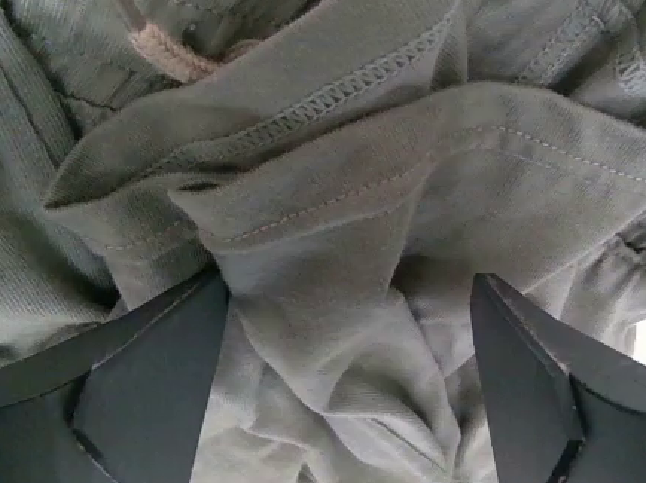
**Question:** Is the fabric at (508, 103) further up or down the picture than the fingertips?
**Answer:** Up

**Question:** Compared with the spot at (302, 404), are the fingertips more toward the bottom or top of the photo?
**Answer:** Top

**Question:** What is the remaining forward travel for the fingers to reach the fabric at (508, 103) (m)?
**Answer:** ~0.013 metres

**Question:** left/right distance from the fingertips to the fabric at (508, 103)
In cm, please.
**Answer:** Right: 3.4 centimetres

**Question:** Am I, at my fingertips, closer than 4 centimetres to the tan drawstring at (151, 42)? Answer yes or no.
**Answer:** No

